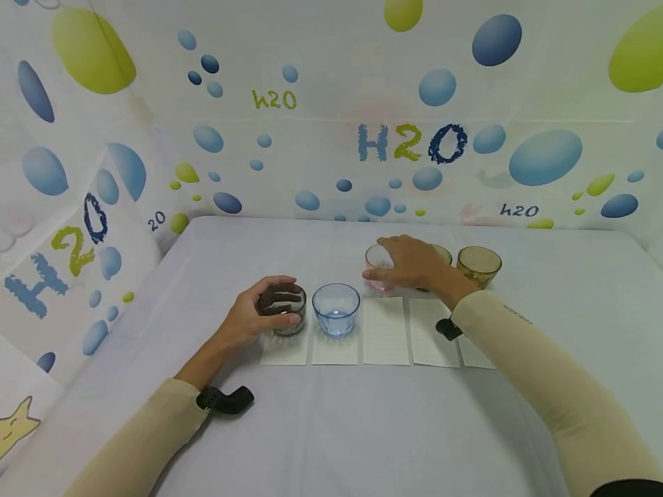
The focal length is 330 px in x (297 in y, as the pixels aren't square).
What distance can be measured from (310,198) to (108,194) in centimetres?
36.8

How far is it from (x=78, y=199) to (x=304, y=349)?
0.385 m

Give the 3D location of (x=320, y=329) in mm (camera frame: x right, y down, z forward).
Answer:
(-17, 149, 552)

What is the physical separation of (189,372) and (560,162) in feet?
2.419

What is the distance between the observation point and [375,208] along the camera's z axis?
747 mm

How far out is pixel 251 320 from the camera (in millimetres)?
460

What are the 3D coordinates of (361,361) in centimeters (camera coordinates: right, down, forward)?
(4.7, 19.0, 50.5)

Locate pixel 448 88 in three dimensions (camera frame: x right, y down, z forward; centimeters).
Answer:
(18.9, -28.6, 52.7)

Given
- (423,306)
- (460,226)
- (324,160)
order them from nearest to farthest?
(423,306) → (324,160) → (460,226)

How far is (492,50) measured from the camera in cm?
48.0

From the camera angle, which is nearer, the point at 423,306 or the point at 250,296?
the point at 250,296

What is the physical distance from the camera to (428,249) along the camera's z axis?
0.522 meters

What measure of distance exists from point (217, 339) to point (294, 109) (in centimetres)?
44.0

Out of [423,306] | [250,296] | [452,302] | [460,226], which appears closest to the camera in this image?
[452,302]

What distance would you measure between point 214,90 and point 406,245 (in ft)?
1.435

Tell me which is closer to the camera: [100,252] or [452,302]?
[452,302]

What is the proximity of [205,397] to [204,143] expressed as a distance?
50.4 centimetres

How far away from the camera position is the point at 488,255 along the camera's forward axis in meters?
0.574

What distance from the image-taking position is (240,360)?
0.515 meters

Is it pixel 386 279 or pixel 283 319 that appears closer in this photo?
pixel 283 319

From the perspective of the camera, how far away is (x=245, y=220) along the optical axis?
0.790 m

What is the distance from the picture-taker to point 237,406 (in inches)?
17.39

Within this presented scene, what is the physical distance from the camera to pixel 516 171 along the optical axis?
2.089ft
